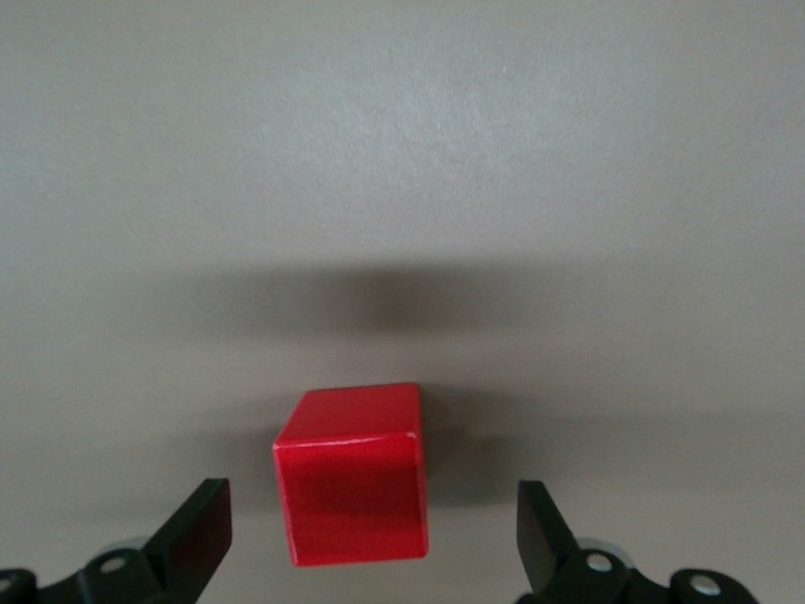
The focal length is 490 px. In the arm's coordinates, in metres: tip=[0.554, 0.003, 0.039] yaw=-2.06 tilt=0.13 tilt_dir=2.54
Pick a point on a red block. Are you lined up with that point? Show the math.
Red block: pixel (347, 449)
Spot straight below the gripper: (376, 487)
Error right in the picture ≈ -0.010 m
Error up in the picture ≈ 0.014 m
Picture right, in the arm's axes = (cos(yaw), sin(yaw)) = (cos(-2.06), sin(-2.06)) = (-0.470, -0.883)
Picture up, in the arm's axes = (-sin(yaw), cos(yaw)) = (0.883, -0.470)
Move = error right × picture right + error up × picture up = -0.010 × (-0.470, -0.883) + 0.014 × (0.883, -0.470) = (0.017, 0.002) m
Goal = tip + move = (0.554, 0.003) + (0.017, 0.002) = (0.571, 0.005) m
Length of the move = √(0.017² + 0.002²) = 0.017 m
Lined up (within 0.02 m)? 0.017 < 0.02, so yes
